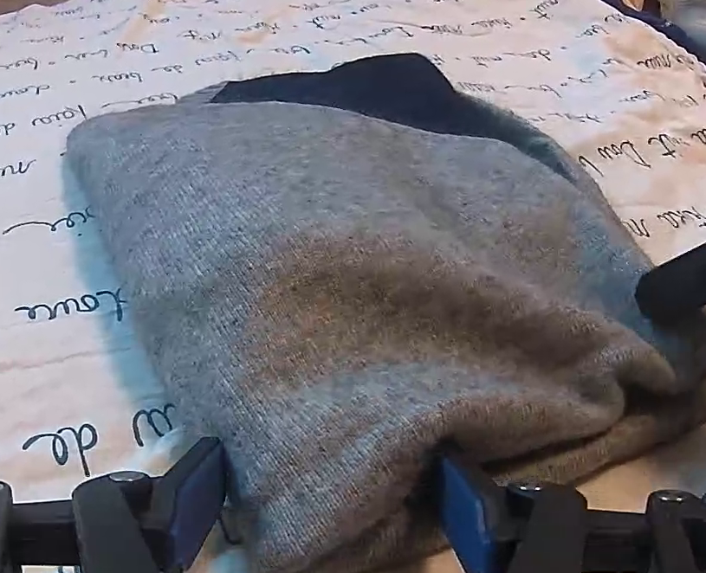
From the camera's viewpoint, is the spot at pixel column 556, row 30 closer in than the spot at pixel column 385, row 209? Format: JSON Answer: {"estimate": false}
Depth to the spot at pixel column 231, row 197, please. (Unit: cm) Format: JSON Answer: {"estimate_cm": 19.0}
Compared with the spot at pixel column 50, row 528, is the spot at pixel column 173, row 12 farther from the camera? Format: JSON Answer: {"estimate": true}
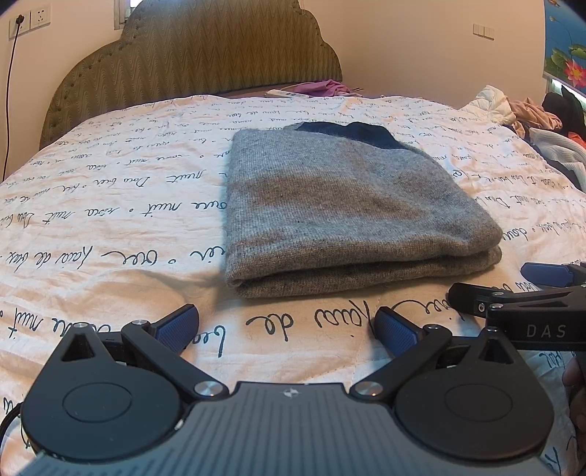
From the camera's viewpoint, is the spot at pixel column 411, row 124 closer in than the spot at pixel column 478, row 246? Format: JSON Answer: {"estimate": false}
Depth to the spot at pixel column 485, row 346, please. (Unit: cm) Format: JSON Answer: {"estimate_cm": 7.4}
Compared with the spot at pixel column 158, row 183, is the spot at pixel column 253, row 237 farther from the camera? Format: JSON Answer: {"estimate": false}
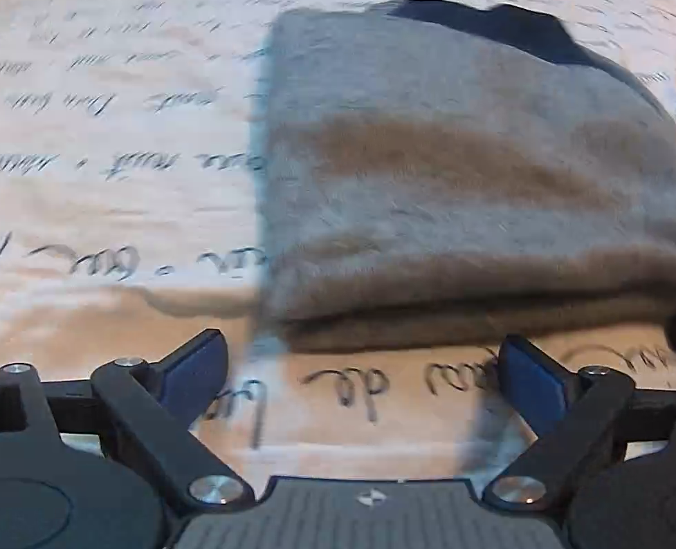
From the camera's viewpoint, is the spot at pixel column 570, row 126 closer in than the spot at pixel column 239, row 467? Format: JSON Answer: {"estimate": false}
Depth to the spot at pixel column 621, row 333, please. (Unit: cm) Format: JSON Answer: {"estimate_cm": 16.5}
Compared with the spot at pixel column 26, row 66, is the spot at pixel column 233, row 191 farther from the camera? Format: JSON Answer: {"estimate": false}
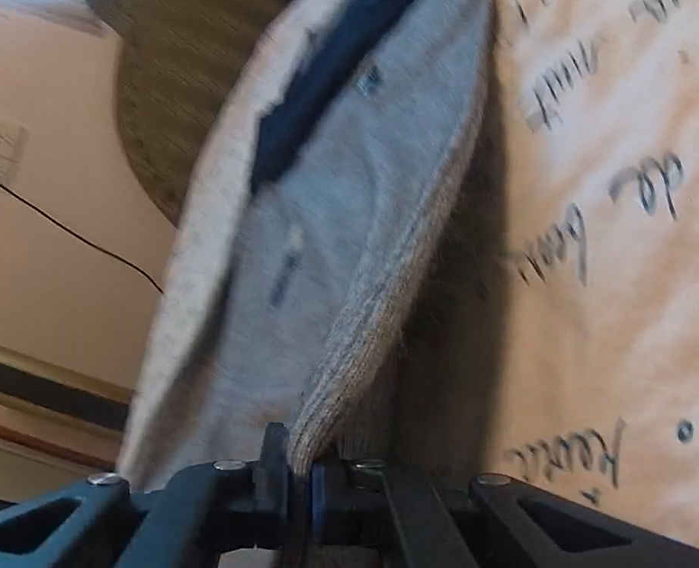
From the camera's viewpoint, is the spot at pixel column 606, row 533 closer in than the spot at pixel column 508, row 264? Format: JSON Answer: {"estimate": true}
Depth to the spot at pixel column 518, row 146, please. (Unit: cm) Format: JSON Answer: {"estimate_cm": 21.0}
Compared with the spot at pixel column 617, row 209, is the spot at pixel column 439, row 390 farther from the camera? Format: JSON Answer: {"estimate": true}
